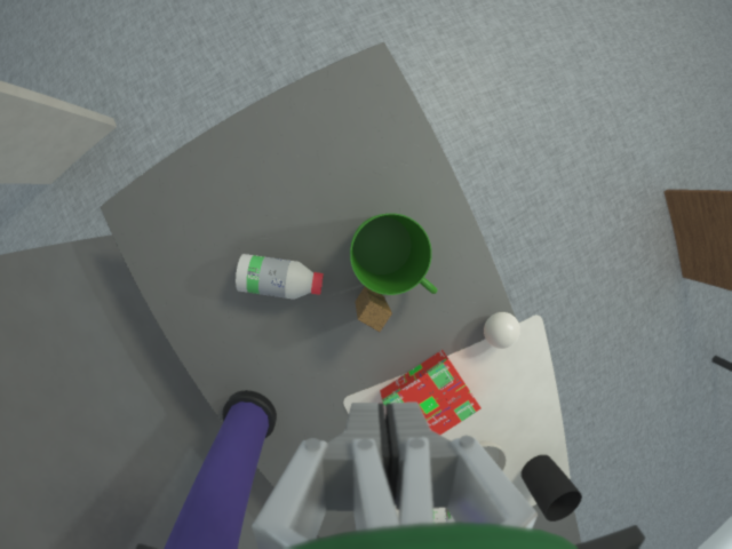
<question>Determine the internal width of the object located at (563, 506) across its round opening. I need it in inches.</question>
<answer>3.0 inches</answer>
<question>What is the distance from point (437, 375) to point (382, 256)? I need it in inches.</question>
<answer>7.7 inches</answer>
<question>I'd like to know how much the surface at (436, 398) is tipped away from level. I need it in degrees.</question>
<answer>0 degrees</answer>
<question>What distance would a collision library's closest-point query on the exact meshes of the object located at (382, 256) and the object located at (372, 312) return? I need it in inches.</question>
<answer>0.6 inches</answer>
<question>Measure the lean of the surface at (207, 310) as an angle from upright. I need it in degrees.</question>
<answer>90 degrees</answer>
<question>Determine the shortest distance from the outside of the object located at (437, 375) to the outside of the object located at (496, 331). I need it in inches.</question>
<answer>2.5 inches</answer>
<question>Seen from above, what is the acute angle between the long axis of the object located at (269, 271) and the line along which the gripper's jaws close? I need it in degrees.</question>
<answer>8 degrees</answer>
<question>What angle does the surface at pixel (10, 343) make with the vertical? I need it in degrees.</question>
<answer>0 degrees</answer>
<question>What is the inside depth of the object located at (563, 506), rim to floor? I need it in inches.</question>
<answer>4.7 inches</answer>
